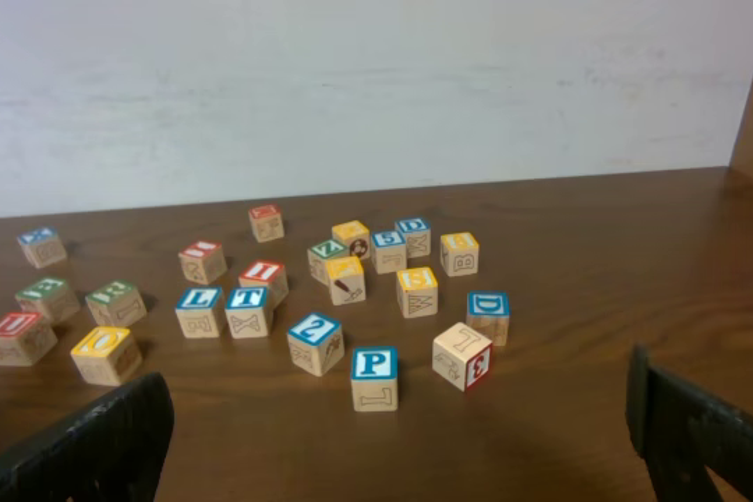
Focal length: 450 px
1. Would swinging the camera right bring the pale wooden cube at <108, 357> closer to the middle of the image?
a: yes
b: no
b: no
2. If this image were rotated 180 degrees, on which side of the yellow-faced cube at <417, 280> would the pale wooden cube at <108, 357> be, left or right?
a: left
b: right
b: right
